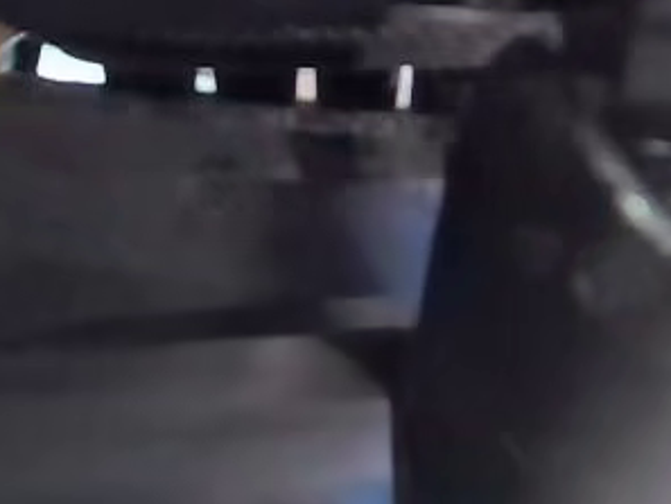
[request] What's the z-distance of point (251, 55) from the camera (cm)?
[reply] Its depth is about 7.5 centimeters.
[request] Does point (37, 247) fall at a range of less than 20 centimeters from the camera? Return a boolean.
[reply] true
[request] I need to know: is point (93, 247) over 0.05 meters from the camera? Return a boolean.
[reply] true
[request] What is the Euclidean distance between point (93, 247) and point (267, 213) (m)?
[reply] They're about 0.023 meters apart.
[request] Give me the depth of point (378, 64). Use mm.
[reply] Point (378, 64) sits about 73 millimeters away.
